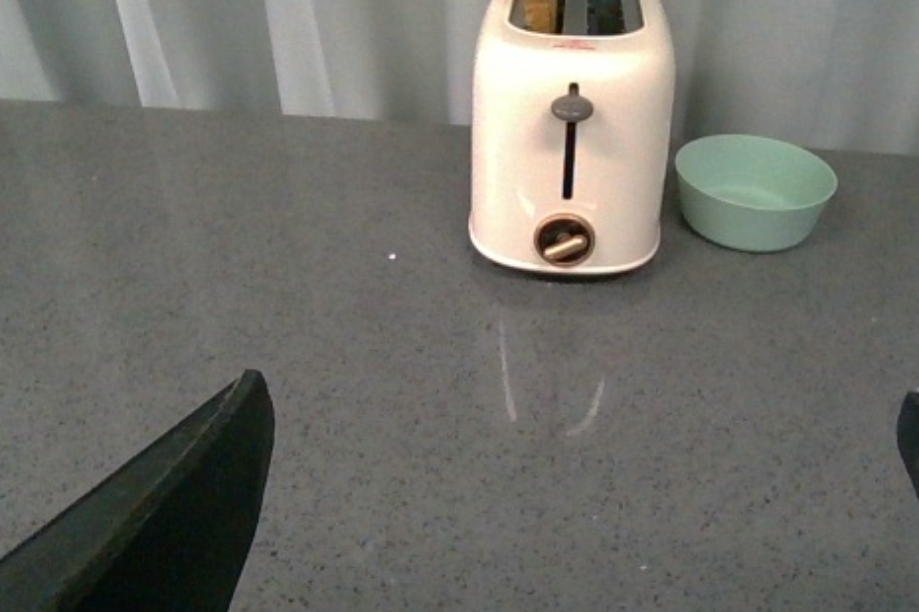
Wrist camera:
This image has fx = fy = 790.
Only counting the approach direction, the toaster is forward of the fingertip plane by 35.1 cm.
